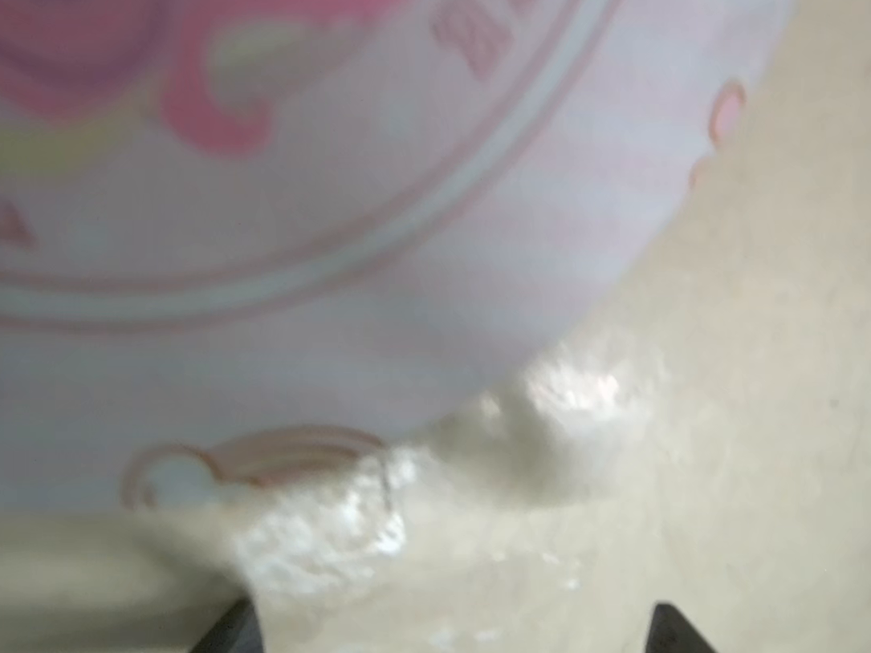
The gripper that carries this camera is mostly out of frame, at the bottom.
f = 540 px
Looking at this frame, how far are the fingertips from the pink coaster at x=222, y=210?
(A) 9.8in
(B) 3.1in
(C) 1.7in
(D) 5.5in
(B)
